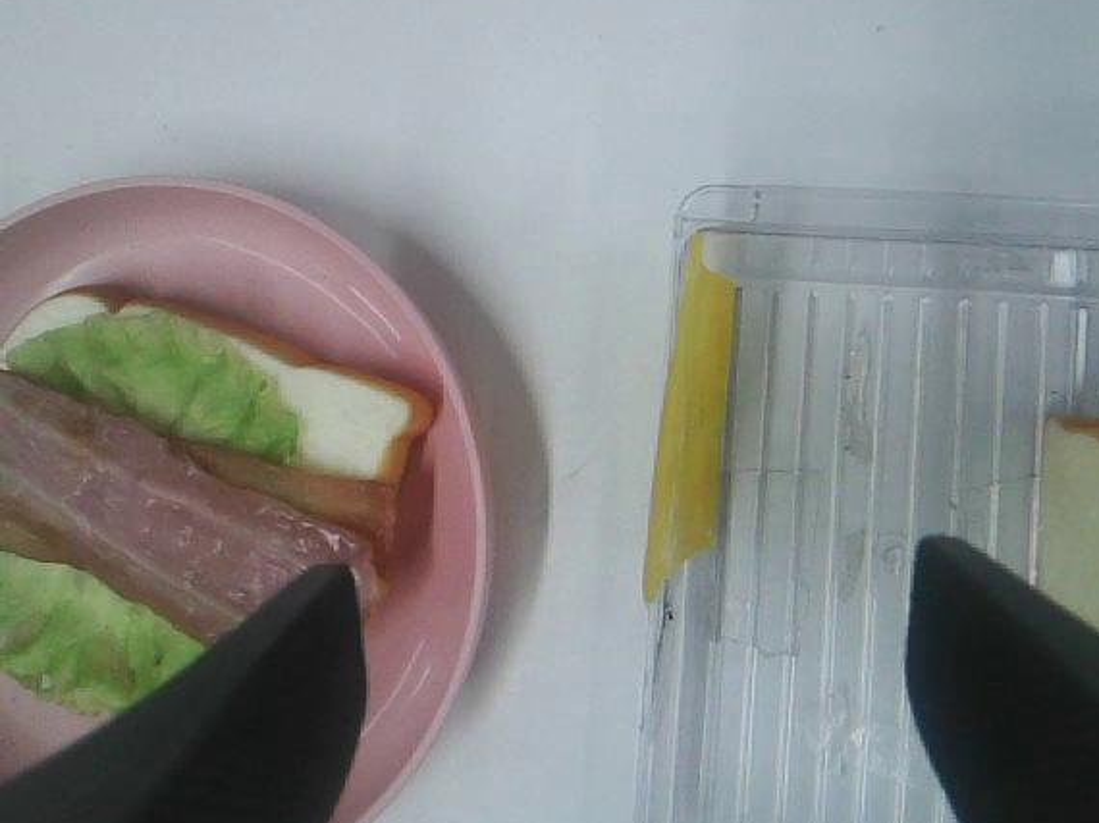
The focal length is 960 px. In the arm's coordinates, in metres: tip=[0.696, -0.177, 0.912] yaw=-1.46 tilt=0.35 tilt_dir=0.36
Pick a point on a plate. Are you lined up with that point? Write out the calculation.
Plate: pixel (234, 251)
Going straight down, the gripper lands at: (644, 499)
Offset right in the image ~ -0.131 m
Offset up in the image ~ 0.062 m
Image right, in the arm's axes = (cos(yaw), sin(yaw)) = (cos(-1.46), sin(-1.46)) = (0.111, -0.994)
Image up, in the arm's axes = (-sin(yaw), cos(yaw)) = (0.994, 0.111)
Move = offset right * image right + offset up * image up = -0.131 * (0.111, -0.994) + 0.062 * (0.994, 0.111) = (0.047, 0.137) m
Goal = tip + move = (0.696, -0.177) + (0.047, 0.137) = (0.743, -0.040) m
Length of the move = sqrt(0.047**2 + 0.137**2) = 0.145 m
Lined up (within 0.02 m)? 0.145 >= 0.02, so no
